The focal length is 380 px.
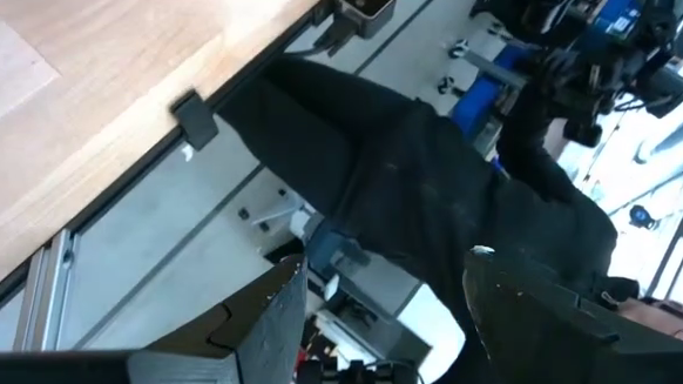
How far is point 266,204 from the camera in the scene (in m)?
2.358

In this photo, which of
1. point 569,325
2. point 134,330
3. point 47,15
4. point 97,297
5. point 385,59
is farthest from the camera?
point 385,59

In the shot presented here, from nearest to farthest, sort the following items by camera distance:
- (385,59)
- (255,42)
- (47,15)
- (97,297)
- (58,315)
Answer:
(47,15) → (58,315) → (255,42) → (97,297) → (385,59)

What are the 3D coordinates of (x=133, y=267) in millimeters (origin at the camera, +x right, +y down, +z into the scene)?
(-1046, 378, 1909)

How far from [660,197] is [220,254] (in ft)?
9.766

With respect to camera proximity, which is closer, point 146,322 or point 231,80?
point 231,80

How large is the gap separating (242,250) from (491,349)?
2610 millimetres

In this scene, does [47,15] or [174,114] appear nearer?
[47,15]

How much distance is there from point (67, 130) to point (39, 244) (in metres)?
0.094

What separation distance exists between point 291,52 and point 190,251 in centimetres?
211.9

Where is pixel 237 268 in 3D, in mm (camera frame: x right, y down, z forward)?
(-733, 540, 2688)

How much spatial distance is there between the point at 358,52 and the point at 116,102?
2.374 metres

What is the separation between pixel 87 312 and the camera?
182.9cm

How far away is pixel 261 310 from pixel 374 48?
2734 millimetres

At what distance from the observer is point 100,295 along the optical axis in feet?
6.000

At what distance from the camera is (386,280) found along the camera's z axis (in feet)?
7.555

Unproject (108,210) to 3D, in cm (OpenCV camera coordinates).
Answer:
(-18.5, 1.5, 30.3)

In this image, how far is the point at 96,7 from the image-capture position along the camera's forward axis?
0.682 ft

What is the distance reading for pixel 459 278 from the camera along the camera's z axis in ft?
1.979

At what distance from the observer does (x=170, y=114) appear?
295 mm

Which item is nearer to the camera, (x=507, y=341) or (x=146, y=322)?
(x=507, y=341)

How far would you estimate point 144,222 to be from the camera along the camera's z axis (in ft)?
5.808

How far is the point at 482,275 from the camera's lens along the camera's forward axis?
3.63 inches
